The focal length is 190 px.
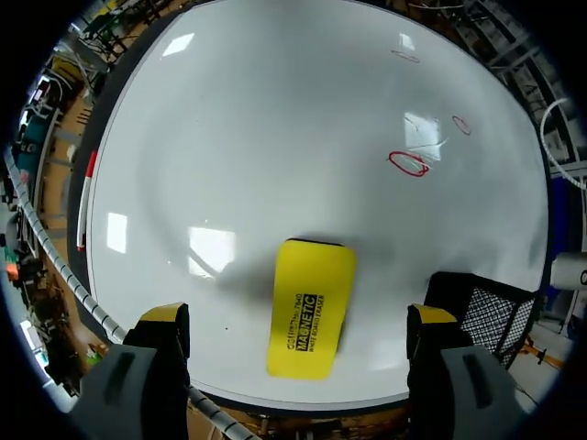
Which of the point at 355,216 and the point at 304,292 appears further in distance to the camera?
the point at 355,216

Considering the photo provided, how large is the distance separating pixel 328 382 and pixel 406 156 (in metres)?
0.23

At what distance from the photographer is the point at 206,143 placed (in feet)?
0.46

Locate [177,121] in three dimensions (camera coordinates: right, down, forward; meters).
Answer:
(-0.115, -0.098, 0.138)

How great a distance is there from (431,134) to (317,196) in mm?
135

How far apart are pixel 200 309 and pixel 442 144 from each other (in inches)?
10.85

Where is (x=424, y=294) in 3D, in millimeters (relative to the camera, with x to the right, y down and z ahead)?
(116, 65, 142)

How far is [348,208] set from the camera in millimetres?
141

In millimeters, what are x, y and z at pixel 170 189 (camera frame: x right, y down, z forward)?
(-111, -30, 139)

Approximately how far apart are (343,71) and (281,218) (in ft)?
0.51

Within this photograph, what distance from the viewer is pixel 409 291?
142mm

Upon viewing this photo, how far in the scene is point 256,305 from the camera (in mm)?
141

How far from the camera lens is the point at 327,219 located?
14.1 centimetres

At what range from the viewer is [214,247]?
0.459 ft

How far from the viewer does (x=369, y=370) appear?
14.2cm

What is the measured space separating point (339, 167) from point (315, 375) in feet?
0.53

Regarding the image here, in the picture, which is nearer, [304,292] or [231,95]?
[304,292]

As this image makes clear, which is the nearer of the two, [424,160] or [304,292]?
[304,292]

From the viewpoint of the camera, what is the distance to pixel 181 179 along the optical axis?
0.456 ft

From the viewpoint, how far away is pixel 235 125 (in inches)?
5.48

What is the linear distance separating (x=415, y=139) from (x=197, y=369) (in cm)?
31.6
